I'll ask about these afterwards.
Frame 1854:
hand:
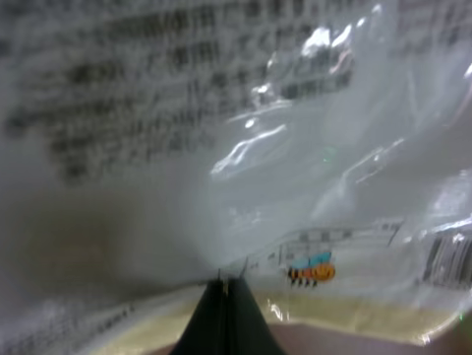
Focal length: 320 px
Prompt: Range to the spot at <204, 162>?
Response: Approximately 8.7 cm.

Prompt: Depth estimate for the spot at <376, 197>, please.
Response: It's about 11.1 cm away.

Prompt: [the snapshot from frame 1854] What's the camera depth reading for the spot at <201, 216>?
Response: About 9.2 cm from the camera.

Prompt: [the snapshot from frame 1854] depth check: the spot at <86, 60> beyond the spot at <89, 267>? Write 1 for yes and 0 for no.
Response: 0

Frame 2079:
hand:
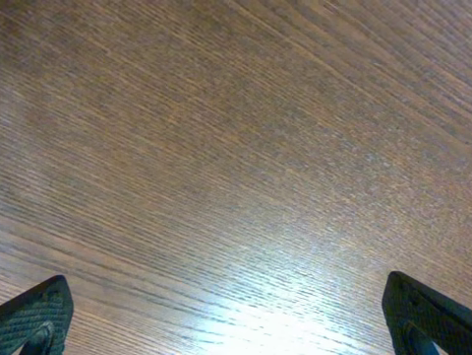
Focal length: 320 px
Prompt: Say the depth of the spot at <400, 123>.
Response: Its depth is about 17.3 cm.

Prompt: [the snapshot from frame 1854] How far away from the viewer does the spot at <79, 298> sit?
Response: Depth: 9.2 cm.

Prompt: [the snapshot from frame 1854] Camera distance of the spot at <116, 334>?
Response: About 10.1 cm.

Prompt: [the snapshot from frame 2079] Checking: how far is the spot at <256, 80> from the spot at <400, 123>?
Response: My estimate is 8.2 cm.

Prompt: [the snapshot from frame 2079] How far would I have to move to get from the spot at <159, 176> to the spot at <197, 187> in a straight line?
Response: It's about 2.0 cm.

